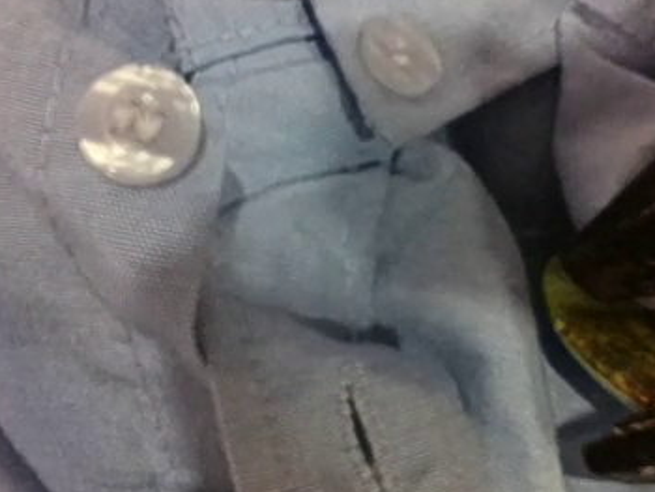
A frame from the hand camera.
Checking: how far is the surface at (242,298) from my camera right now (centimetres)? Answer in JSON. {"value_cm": 6.6}
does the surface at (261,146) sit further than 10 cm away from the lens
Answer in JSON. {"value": false}
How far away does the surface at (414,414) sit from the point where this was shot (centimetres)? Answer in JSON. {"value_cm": 6.4}
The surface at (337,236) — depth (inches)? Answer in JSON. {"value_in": 3.0}
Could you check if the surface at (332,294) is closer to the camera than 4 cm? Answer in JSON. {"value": false}
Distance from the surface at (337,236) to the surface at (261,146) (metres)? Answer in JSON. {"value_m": 0.014}
